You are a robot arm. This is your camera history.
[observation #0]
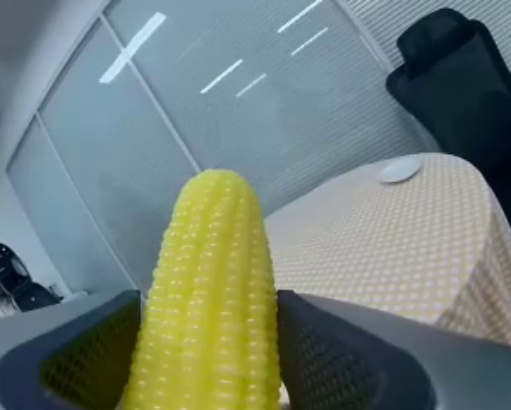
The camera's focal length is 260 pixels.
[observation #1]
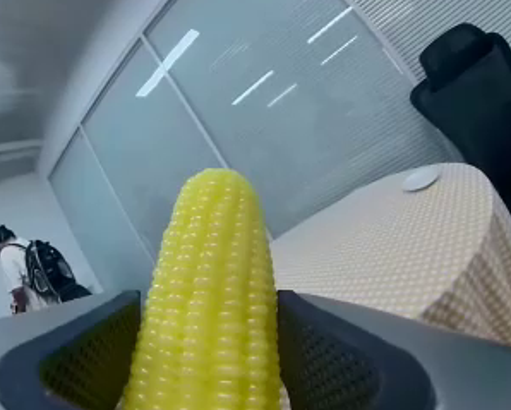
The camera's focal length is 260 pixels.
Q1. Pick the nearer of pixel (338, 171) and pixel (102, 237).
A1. pixel (338, 171)

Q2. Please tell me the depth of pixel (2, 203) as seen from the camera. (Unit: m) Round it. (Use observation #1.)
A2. 2.1

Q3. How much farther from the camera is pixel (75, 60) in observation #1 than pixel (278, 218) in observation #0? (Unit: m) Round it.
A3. 0.6

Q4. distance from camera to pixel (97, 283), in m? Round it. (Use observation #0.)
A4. 2.1

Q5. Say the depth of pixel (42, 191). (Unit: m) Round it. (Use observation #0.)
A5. 1.9

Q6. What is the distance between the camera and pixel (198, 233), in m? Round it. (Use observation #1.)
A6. 0.1

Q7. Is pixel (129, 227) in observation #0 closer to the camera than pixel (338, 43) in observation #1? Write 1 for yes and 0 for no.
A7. 0

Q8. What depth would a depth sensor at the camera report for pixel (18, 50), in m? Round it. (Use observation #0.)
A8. 1.4

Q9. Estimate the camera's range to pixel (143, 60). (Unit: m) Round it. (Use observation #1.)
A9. 1.5

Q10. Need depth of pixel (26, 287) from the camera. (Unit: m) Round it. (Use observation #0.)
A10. 1.3

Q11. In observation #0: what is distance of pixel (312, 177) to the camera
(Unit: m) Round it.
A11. 1.3

